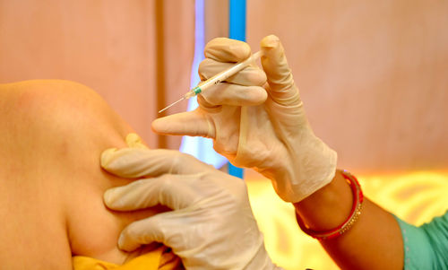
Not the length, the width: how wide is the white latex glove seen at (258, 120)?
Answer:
7.7 centimeters
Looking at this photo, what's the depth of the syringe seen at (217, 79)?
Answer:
33.3 centimeters
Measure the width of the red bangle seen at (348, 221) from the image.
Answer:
5.7 centimeters
